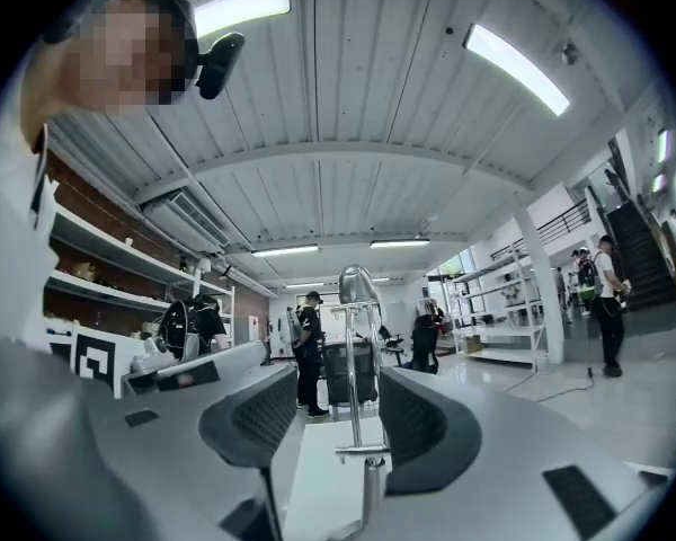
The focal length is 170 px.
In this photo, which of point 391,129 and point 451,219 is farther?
point 451,219

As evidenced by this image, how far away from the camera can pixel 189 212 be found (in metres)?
1.753

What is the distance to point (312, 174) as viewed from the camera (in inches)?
74.51

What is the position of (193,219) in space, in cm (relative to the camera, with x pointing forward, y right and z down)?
(184.8, -192.3, -71.2)

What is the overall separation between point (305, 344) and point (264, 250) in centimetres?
177.3

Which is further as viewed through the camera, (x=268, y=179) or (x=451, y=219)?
(x=451, y=219)

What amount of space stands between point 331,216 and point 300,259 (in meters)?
1.665

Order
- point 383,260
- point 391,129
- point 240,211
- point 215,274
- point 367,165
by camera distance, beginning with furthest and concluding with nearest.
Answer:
point 383,260
point 215,274
point 240,211
point 367,165
point 391,129

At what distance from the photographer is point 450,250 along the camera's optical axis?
12.640 ft

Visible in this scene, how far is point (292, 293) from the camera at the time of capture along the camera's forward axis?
4779 mm

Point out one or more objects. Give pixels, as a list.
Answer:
- chrome desk lamp (355, 286)

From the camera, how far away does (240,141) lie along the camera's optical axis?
1348mm

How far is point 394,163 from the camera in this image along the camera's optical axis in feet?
5.838

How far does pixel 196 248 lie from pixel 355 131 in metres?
2.985

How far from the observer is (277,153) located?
144.1 centimetres

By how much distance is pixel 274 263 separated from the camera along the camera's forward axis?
409.5 cm

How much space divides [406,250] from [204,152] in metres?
4.067

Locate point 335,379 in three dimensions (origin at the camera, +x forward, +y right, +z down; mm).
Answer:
(1475, -29, 1056)
